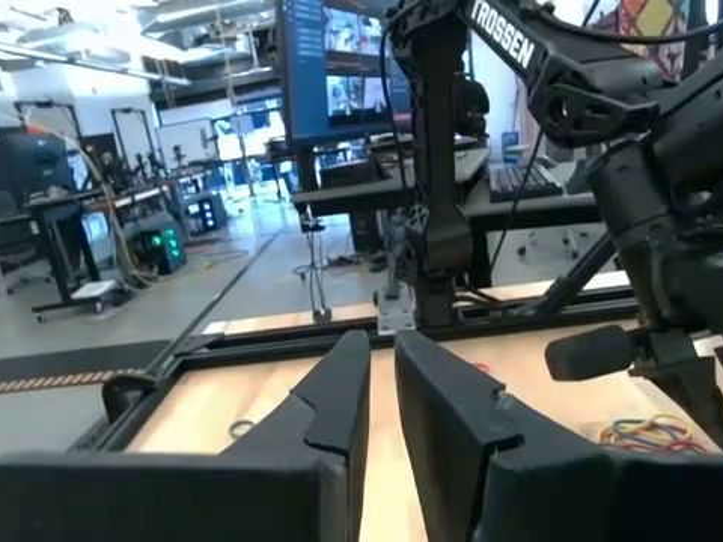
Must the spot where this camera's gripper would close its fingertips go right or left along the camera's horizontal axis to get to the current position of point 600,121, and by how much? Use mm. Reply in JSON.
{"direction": "right", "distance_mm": 146}

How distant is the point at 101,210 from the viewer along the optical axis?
171.93 inches

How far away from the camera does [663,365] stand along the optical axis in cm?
29.7

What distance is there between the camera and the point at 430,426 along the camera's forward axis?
0.080 meters

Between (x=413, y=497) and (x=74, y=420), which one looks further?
(x=74, y=420)

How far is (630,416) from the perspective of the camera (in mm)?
451

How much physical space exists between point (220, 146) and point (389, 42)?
4808mm

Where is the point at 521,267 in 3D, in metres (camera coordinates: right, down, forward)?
(1.036, -0.024, 3.219)

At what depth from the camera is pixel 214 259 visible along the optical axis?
16.069 feet

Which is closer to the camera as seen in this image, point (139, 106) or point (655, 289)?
point (655, 289)

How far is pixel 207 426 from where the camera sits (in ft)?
1.742

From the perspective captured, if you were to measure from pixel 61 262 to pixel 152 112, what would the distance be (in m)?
1.932

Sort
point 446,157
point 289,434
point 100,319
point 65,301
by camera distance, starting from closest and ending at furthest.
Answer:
point 289,434
point 446,157
point 100,319
point 65,301

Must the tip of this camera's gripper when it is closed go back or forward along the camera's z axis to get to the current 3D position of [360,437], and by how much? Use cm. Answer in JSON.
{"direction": "back", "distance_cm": 3.8}

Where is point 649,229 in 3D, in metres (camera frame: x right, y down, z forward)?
(0.179, -0.026, 0.310)

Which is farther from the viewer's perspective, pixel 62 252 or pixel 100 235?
pixel 100 235

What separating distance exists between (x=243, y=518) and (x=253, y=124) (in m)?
5.292

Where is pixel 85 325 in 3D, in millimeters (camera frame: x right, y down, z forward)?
(-2079, 413, 3547)

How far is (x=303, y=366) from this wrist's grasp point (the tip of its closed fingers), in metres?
0.547

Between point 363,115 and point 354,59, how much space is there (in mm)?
145

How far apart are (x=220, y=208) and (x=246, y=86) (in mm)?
1284

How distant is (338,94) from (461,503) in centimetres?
126.6

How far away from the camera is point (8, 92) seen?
469.2cm

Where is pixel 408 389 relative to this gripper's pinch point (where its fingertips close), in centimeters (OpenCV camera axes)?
(0.4, 0.2, -1.9)

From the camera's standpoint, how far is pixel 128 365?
2.752m

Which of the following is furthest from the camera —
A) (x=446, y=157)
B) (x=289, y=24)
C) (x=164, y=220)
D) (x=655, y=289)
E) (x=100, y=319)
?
(x=164, y=220)

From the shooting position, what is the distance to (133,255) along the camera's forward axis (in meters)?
4.569
